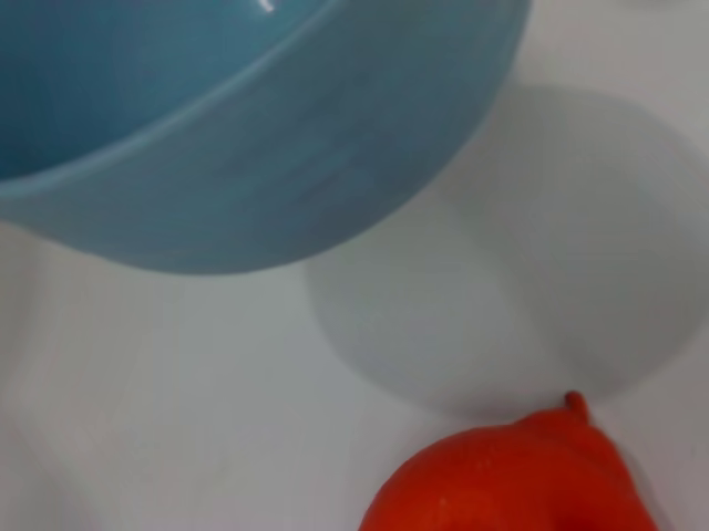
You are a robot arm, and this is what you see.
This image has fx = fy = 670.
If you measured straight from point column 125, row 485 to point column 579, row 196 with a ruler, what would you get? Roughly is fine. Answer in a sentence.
Between point column 125, row 485 and point column 579, row 196, the distance is 0.19 m.
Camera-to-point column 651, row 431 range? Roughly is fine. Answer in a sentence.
From where the picture was taken, point column 651, row 431 is about 0.20 m away.
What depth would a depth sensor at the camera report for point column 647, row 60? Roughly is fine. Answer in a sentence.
Point column 647, row 60 appears at a camera distance of 0.27 m.
